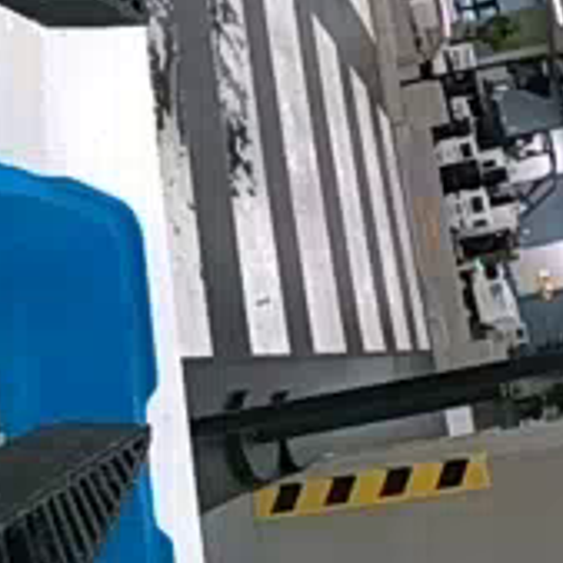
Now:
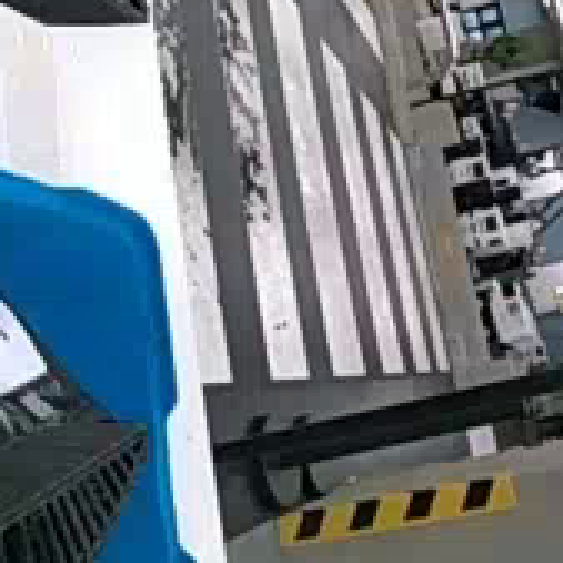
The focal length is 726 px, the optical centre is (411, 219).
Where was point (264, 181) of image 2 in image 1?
[251, 156]
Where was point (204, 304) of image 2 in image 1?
[187, 278]
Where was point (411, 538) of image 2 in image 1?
[385, 513]
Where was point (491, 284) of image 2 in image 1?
[474, 265]
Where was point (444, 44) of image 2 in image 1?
[437, 23]
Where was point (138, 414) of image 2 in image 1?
[119, 399]
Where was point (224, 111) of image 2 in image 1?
[212, 85]
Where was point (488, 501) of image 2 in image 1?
[462, 480]
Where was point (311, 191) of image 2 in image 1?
[298, 167]
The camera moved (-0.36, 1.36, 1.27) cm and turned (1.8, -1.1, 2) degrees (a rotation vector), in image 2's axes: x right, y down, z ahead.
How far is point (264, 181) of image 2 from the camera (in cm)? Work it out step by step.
Same point in image 1: (251, 156)
Lens distortion: small
Corrected for the turn = (251, 156) rotated by (-1.8, 1.1, -2) degrees = (264, 184)
Disparity in y = 184 - 181 = 3 px, too small to triangulate
Estimated depth ≈ 308.9 cm
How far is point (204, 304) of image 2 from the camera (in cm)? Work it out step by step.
Same point in image 1: (187, 278)
Lens distortion: small
Corrected for the turn = (187, 278) rotated by (-1.8, 1.1, -2) degrees = (204, 308)
Disparity in y = 308 - 304 = 4 px, too small to triangulate
Estimated depth ≈ 229.0 cm
